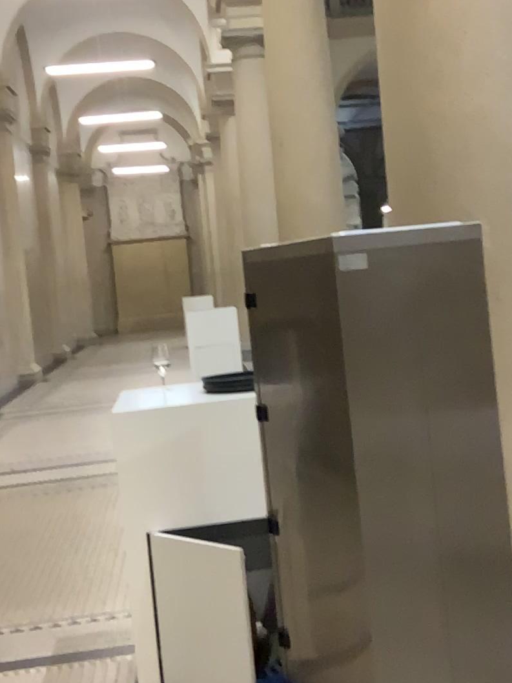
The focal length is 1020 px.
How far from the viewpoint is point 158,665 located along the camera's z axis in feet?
11.6

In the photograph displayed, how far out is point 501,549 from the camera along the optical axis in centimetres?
260

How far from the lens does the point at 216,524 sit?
333cm

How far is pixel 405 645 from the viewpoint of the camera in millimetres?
2481

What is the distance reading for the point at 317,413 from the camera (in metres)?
2.59

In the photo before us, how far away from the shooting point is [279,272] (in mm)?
2703

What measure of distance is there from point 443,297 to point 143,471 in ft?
4.53

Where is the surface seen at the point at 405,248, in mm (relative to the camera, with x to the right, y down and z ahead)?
(363, -225, 2465)

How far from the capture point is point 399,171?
3.57m

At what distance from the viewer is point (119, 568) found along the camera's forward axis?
5.02m

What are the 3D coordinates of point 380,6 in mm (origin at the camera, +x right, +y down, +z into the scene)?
(451, -1208, 3625)

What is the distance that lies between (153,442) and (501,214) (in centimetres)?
144

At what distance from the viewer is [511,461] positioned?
11.6ft

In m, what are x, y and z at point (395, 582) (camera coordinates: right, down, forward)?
(0.33, 0.58, 2.47)
